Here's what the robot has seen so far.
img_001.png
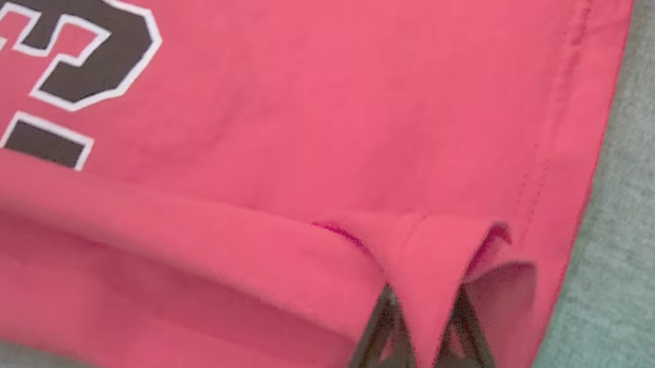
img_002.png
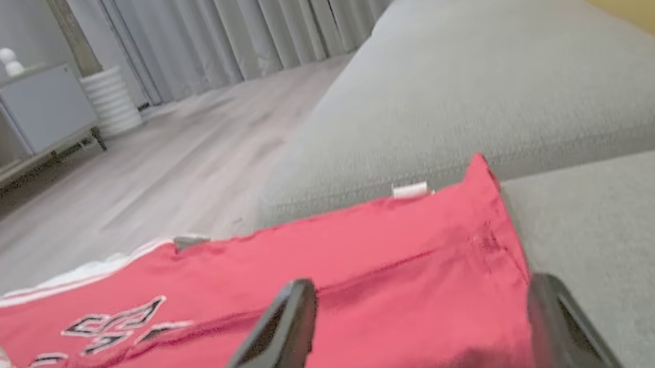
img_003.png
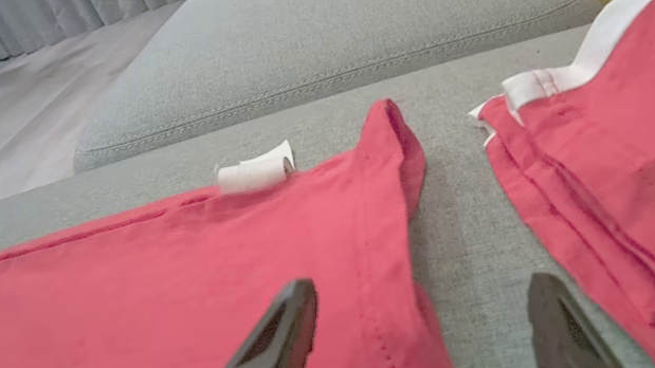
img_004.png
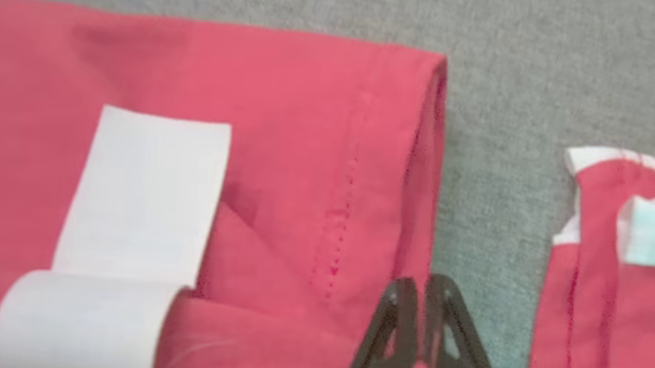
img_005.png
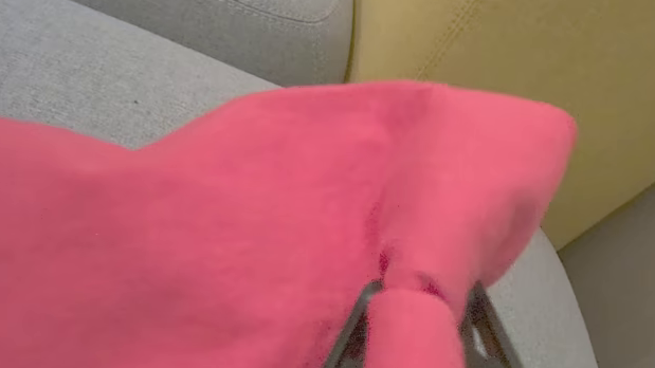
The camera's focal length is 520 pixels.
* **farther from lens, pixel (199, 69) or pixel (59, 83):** Pixel (199, 69)
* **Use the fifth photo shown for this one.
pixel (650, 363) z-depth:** 45 cm
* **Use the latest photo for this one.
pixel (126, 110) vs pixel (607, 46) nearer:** Pixel (126, 110)
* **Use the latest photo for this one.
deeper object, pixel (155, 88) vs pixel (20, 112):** Pixel (155, 88)
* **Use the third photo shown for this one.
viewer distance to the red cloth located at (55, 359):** 17 cm
